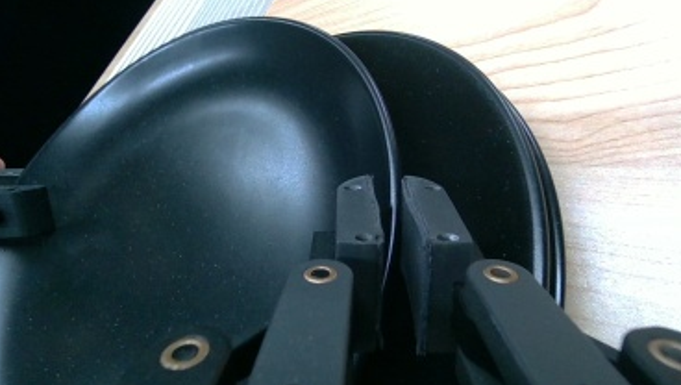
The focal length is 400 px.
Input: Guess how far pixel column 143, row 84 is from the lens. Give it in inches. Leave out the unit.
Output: 8.2
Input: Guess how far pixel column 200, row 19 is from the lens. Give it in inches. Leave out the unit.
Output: 17.2
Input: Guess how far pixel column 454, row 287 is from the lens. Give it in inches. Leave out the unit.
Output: 3.0
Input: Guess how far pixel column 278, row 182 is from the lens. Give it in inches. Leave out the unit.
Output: 6.7
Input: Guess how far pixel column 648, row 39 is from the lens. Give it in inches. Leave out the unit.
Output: 5.4
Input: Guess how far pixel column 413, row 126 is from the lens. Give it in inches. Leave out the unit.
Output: 5.6
